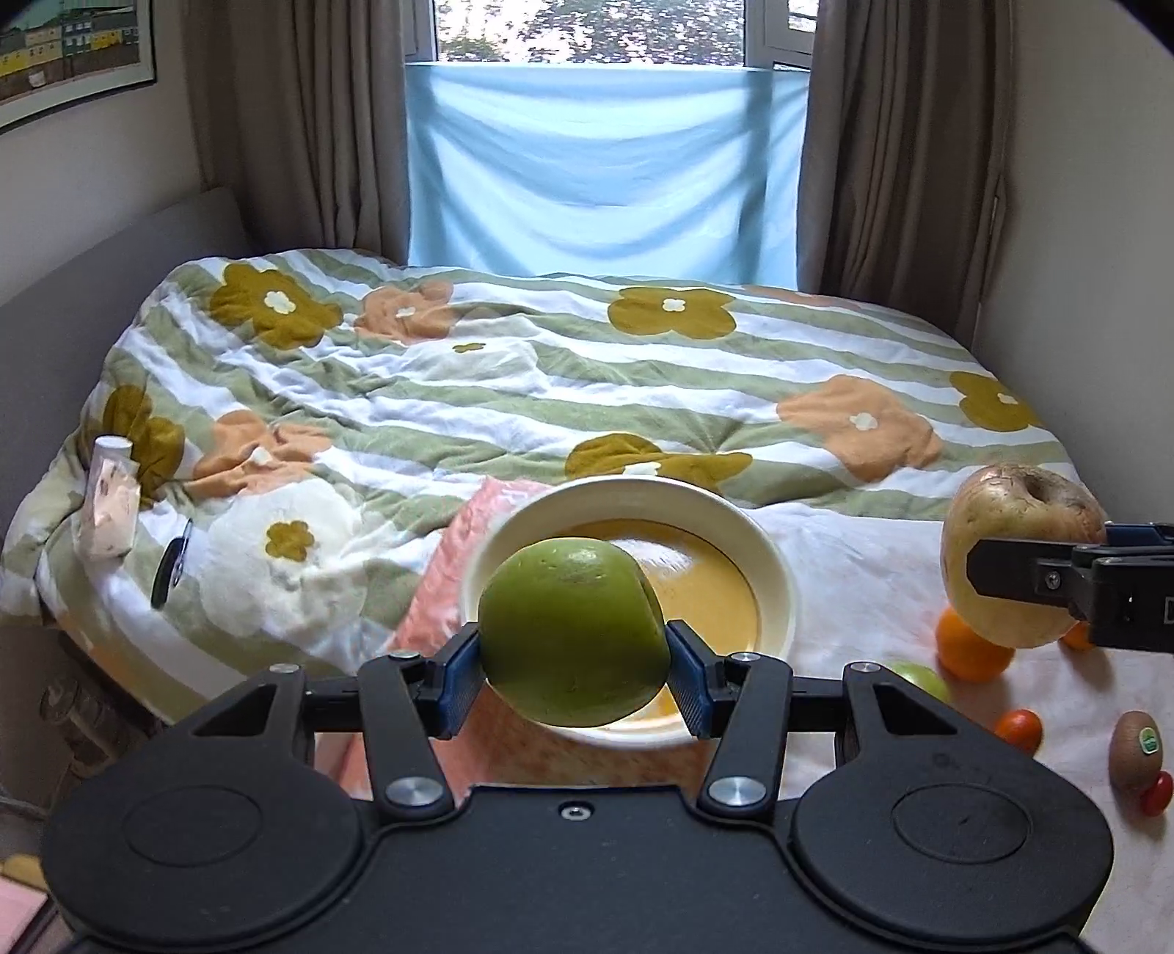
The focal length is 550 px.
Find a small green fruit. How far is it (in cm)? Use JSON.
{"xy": [572, 624], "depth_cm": 12.0}
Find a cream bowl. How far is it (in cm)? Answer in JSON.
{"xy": [679, 505], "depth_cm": 37.5}
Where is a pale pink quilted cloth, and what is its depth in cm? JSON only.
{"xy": [499, 746], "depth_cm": 27.4}
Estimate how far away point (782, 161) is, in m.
1.207
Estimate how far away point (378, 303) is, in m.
1.137
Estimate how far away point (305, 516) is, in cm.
65.7
